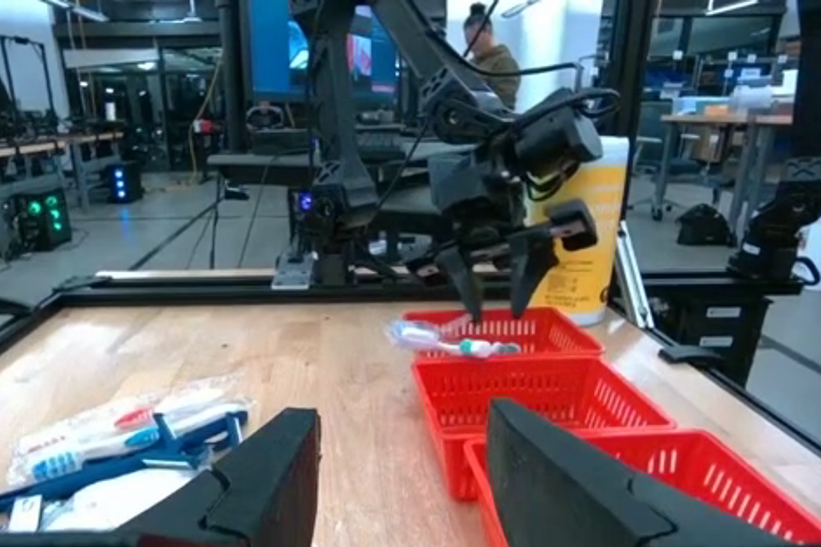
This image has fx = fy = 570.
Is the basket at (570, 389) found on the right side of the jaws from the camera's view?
Yes.

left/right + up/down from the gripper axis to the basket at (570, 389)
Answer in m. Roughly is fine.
right by 0.17, down by 0.15

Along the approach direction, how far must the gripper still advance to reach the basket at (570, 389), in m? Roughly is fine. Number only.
0.31

